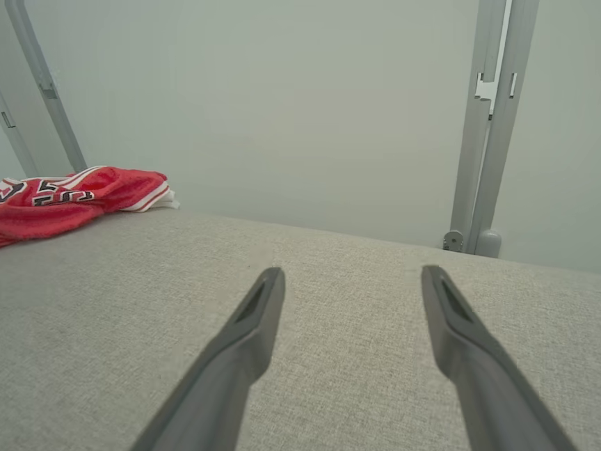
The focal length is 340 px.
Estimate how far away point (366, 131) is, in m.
0.612
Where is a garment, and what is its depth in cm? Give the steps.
Location: (46, 205)
Edges: (42, 177), (57, 235)
Size in pixels = √((57 − 42)² + (235 − 177)²) = 60 px
Physical size ≈ 7.1 cm
Distance from the camera = focal length × physical size / size in pixels = 340 × 7.1 / 60 = 40.2 cm
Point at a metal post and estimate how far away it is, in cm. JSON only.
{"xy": [488, 131], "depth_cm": 55.0}
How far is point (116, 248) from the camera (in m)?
0.369
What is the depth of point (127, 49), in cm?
69.7
